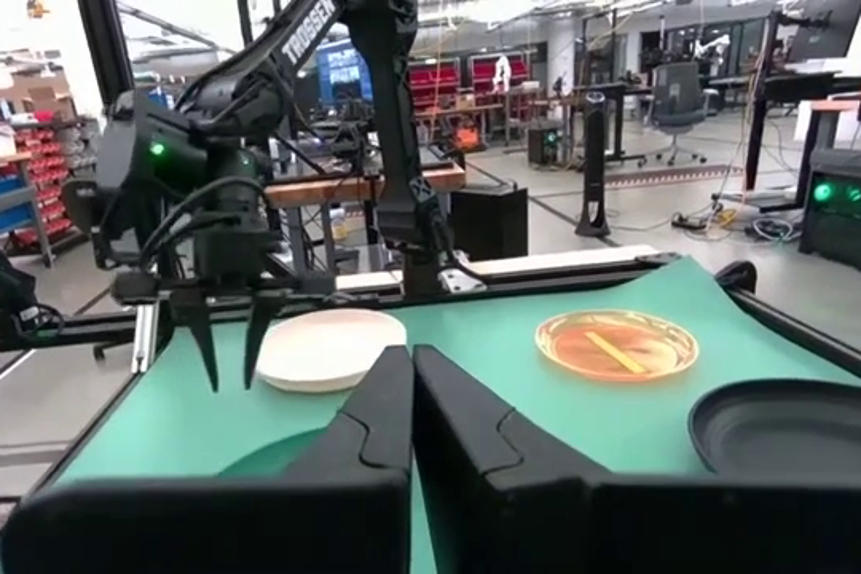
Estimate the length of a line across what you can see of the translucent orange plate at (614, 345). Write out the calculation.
Physical size ~ 15.7 cm
Edges: (538, 345), (697, 345)
Size in pixels = 697 - 538 = 159 px
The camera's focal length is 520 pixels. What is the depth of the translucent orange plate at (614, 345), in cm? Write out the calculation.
Distance from the camera = focal length * physical size / size in pixels = 520 * 15.7 / 159 = 51.3 cm
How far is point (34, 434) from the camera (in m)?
2.162
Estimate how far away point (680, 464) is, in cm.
38.5
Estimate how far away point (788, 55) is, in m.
3.105
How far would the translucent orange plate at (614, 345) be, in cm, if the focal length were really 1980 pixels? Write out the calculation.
Distance from the camera = focal length * physical size / size in pixels = 1980 * 15.7 / 159 = 195.5 cm
